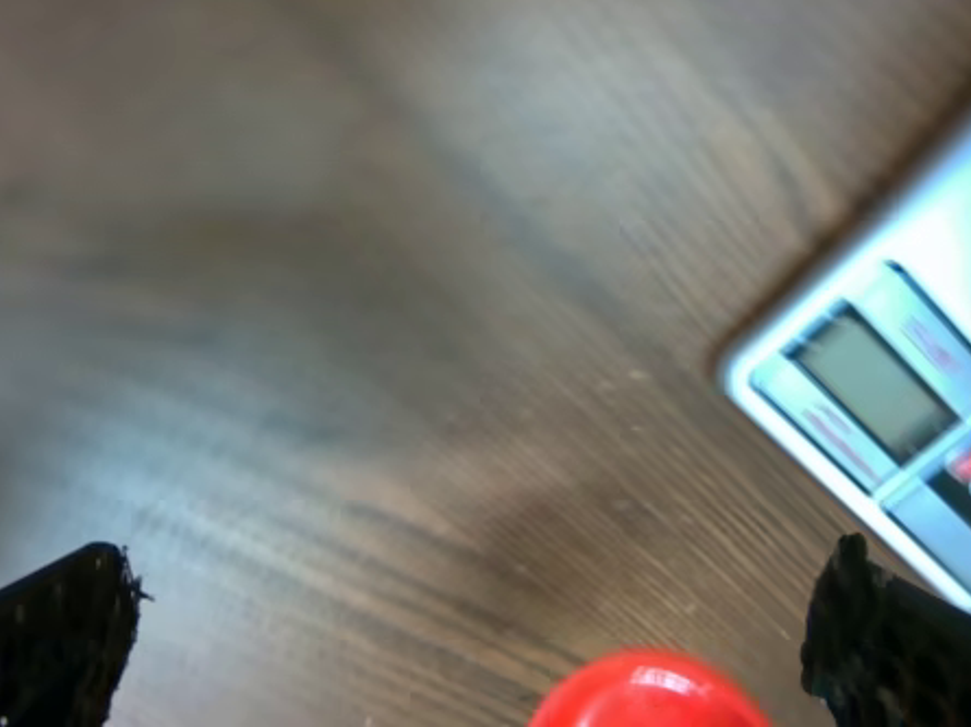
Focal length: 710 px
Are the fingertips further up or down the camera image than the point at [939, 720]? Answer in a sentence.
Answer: In the camera image, the fingertips appear further up.
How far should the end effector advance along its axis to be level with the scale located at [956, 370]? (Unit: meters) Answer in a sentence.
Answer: Along where the gripper points, the separation between its tips and the scale located at [956, 370] is 0.124m.
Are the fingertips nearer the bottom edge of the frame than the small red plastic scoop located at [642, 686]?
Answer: No.
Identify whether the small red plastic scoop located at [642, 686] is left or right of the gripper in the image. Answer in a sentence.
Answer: Compared with the jaws, the small red plastic scoop located at [642, 686] is off to the right.
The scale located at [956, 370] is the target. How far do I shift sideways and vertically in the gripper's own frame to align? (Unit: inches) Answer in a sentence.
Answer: In the tool frame, pointing the fingers straight at the scale located at [956, 370] calls for a shift of 5.9in to the right and 1.4in down.
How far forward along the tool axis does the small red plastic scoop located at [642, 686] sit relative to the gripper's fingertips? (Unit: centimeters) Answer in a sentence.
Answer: Looking down the gripper's axis, the fingertips are behind the small red plastic scoop located at [642, 686] by 4.2cm.
